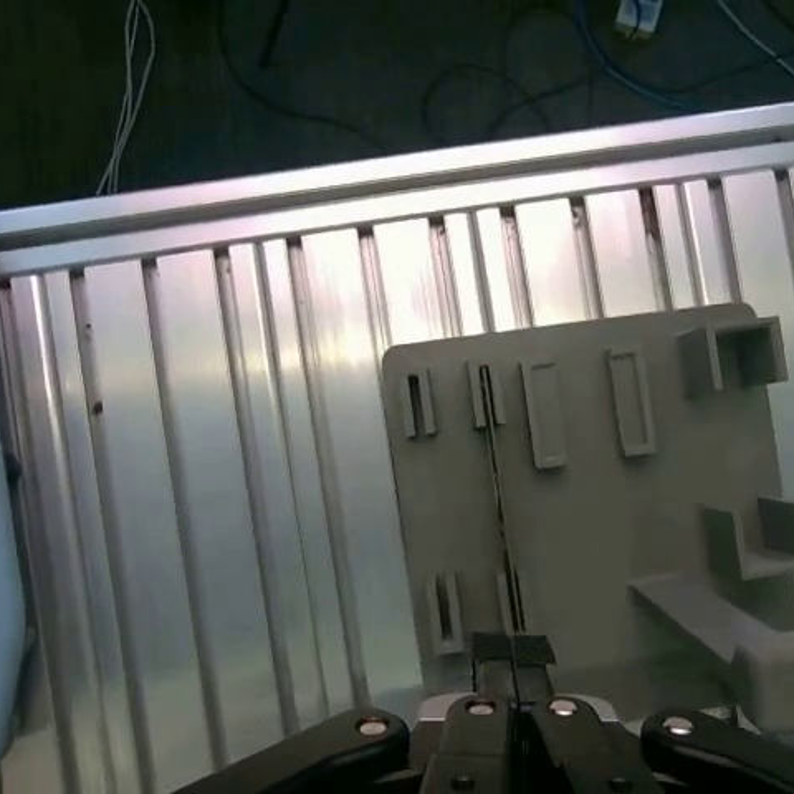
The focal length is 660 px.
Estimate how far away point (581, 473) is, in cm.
35.2
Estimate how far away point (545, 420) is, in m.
0.343
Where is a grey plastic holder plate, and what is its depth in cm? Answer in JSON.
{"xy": [637, 442], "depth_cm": 34.5}
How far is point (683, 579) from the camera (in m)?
0.348
